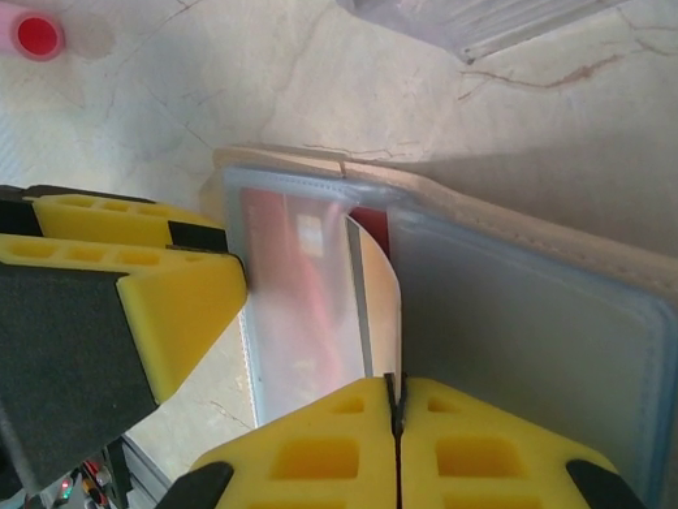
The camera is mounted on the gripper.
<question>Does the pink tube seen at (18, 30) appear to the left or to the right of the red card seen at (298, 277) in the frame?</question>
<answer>left</answer>
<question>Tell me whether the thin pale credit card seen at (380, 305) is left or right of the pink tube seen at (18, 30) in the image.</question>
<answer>right</answer>
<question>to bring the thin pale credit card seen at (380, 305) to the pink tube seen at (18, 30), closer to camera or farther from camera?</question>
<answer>farther</answer>
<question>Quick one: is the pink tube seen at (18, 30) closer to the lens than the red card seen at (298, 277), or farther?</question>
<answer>farther</answer>
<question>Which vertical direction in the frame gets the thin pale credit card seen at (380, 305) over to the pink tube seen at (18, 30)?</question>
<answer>up</answer>
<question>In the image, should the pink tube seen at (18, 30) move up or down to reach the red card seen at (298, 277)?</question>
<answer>down</answer>
